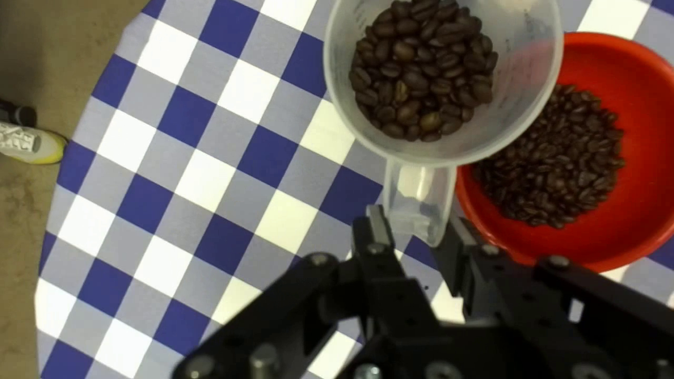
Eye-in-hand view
Input: Tell me the distance from the camera to the spot at (x=81, y=70). Round it.
Output: Approximately 110 cm
Input: Measure the straight-line distance from the spot at (x=618, y=140) to the bowl seen at (x=647, y=132). Round it.
Output: Approximately 2 cm
Input: What depth does the camera see the bowl seen at (x=647, y=132) at? Round it.
Output: Approximately 28 cm
